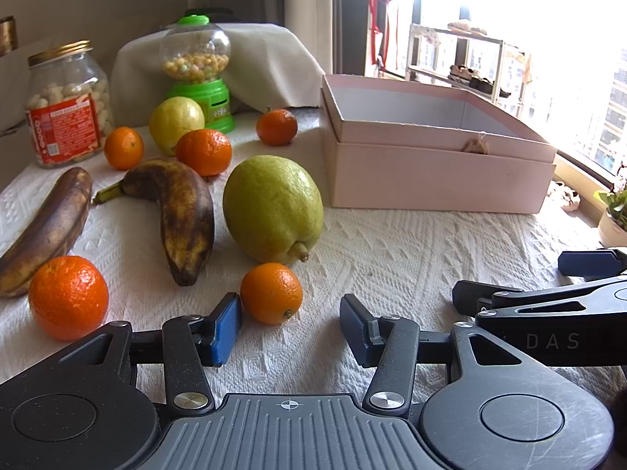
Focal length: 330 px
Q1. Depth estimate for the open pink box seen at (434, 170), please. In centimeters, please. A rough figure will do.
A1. 23

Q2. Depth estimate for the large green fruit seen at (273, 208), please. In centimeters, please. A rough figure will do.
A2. 17

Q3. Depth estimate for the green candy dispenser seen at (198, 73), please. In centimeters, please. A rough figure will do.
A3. 34

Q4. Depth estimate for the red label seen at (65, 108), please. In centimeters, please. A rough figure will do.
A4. 30

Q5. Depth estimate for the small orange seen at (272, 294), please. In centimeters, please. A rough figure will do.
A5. 15

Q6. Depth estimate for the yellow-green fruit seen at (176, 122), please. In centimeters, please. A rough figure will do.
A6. 31

